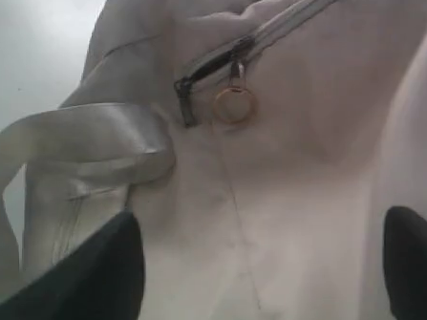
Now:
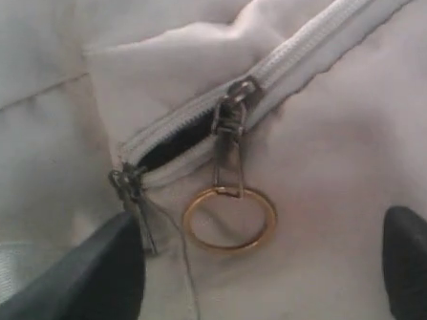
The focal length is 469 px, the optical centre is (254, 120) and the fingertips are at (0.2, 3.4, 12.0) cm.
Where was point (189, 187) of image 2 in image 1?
[215, 90]
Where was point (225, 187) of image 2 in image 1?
[235, 87]
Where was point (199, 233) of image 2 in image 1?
[219, 113]
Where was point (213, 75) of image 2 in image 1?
[232, 35]
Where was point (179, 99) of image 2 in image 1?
[215, 45]
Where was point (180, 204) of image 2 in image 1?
[210, 98]
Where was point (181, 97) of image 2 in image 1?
[216, 44]
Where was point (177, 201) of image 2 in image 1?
[208, 97]
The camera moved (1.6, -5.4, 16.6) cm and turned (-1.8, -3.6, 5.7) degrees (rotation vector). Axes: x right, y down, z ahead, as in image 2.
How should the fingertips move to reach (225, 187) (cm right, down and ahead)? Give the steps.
In image 1: (235, 87)
Lens distortion: small
With the camera's turn undone = (235, 87) rotated by (1.8, 3.6, -5.7) degrees = (260, 73)
Shift in y = 73 - 187 = -114 px
Pixels from centre = 73 - 120 = -47 px
Depth = (focal length * move down - pixels from centre * move ahead) / shift = (469 * (-5.4) - (-47) * 16.6) / (-114) = (-2532.6 - (-780.2)) / (-114) = -1752.4 / (-114) = 15.4 cm
Right of the camera = (x - centre x) * depth / focal length = (225 - 254) * 15.4 / 469 = -1.0 cm
Down from the camera = (y - centre y) * depth / focal length = (187 - 120) * 15.4 / 469 = 2.2 cm
Offset = (right, down, depth) - fingertips = (-1.0, 2.2, 15.4) - (0.2, 3.4, 12.0) = (-1.2, -1.2, 3.4) cm
Between the fingers? no
